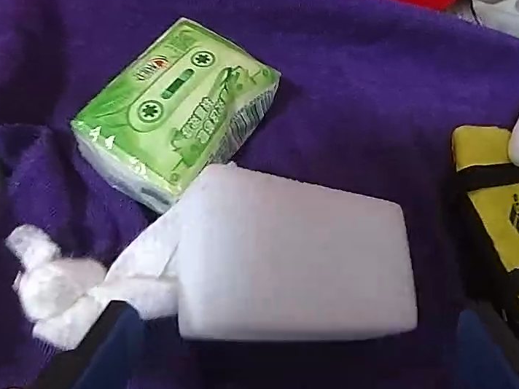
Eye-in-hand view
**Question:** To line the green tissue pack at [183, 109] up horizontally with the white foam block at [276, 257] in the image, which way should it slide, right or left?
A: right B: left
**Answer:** A

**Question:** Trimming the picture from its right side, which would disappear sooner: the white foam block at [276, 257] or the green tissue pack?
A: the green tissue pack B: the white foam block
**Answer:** B

